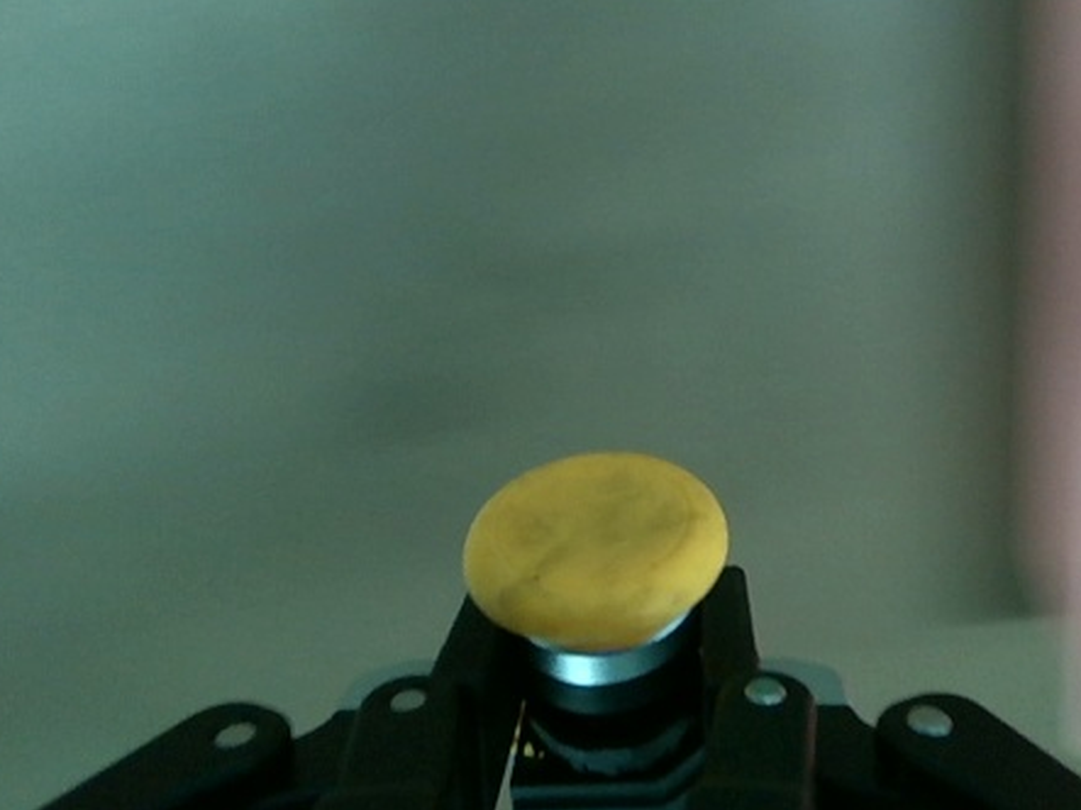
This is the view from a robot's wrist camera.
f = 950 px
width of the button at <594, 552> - 0.044 m
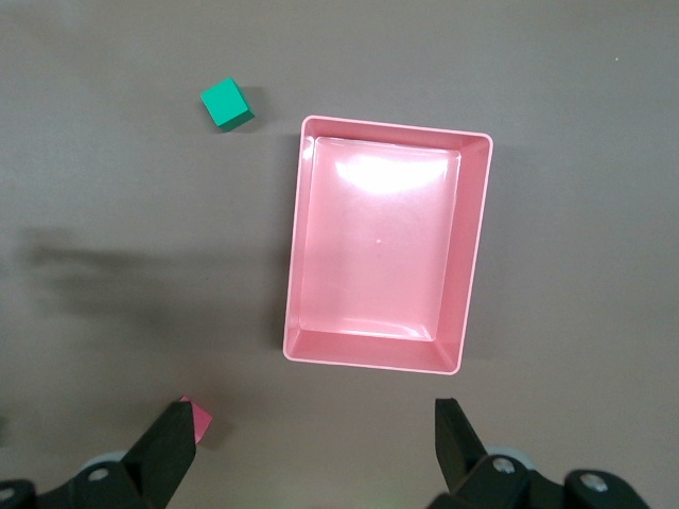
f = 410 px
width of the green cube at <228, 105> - 0.054 m
